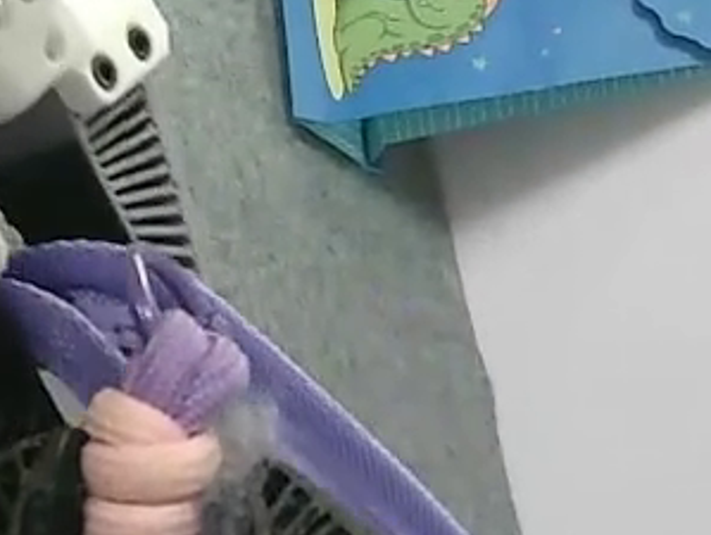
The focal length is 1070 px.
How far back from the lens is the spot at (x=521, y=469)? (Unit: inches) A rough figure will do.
Maybe 25 in.

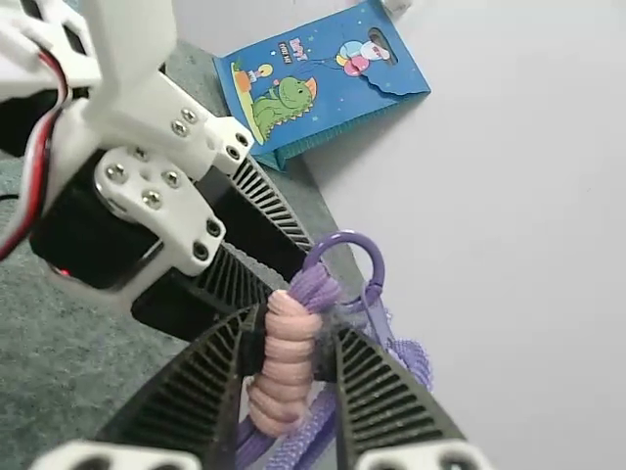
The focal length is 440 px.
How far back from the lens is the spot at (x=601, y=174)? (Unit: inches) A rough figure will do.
Maybe 18 in.

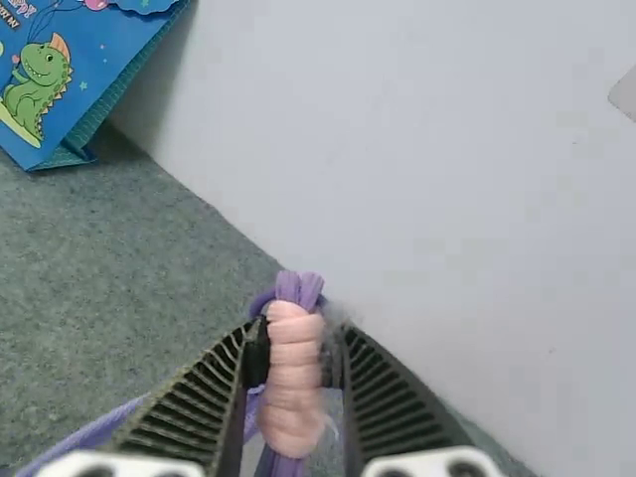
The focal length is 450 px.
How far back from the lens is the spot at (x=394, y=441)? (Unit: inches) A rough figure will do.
Maybe 3 in.

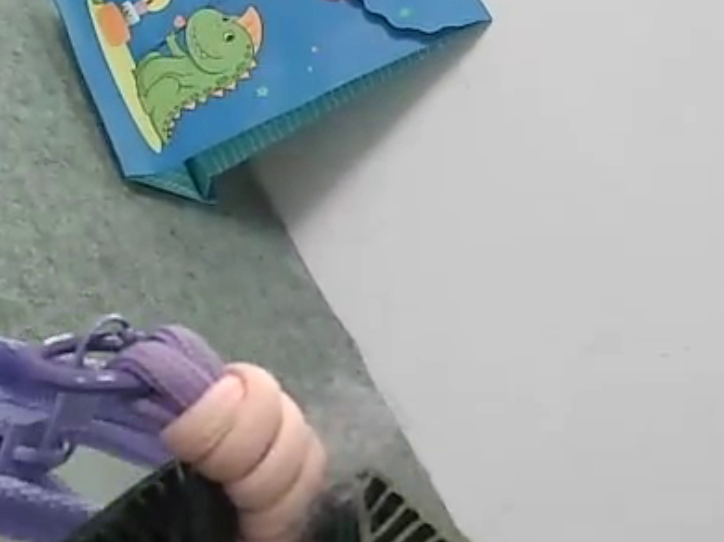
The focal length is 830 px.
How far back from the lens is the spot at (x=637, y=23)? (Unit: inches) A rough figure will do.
Maybe 20 in.

